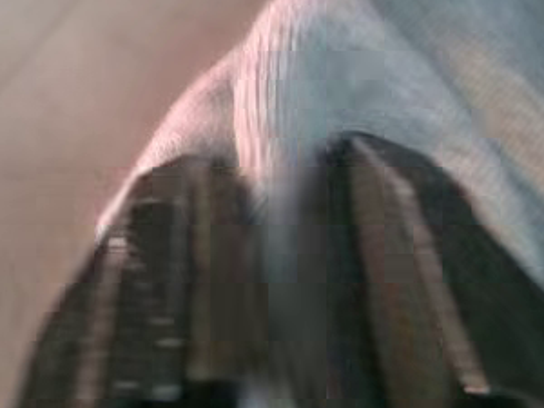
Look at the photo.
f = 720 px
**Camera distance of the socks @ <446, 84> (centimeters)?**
11.7

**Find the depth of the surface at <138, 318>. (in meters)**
0.066

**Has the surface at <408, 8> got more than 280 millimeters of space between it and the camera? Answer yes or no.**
No.

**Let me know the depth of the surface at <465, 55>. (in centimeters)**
12.2

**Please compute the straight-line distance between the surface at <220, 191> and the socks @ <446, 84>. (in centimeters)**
5.0

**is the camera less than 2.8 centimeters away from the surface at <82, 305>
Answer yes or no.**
No.

